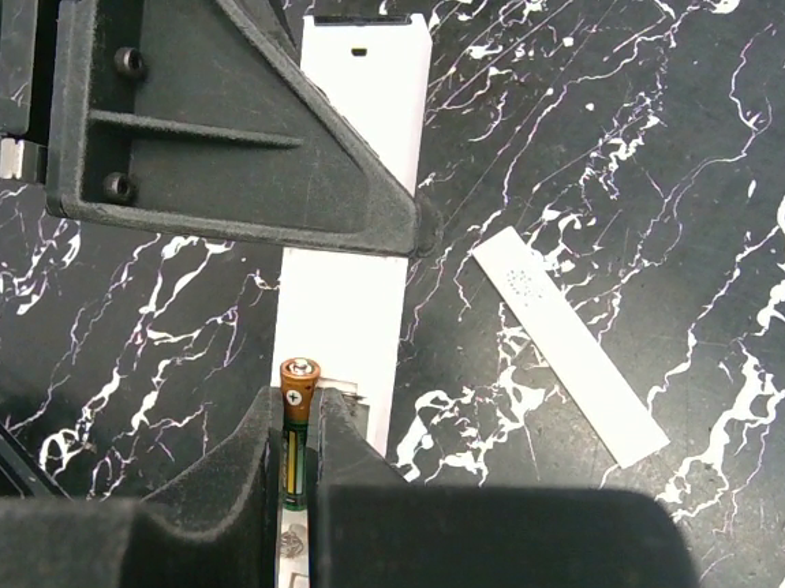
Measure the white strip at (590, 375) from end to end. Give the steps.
Actual size ≈ 15.0 cm
Endpoints: (493, 237), (646, 456)
Apparent size = √((646 − 493)² + (456 − 237)²) = 267 px
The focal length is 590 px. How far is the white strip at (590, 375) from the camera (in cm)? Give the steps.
Distance = focal length × actual size ÷ apparent size = 590 × 15.0 ÷ 267 = 33.1 cm
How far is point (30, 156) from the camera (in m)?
0.136
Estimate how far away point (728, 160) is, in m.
0.337
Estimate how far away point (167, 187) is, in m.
0.146
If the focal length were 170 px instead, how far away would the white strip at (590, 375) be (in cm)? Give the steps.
Distance = focal length × actual size ÷ apparent size = 170 × 15.0 ÷ 267 = 9.6 cm
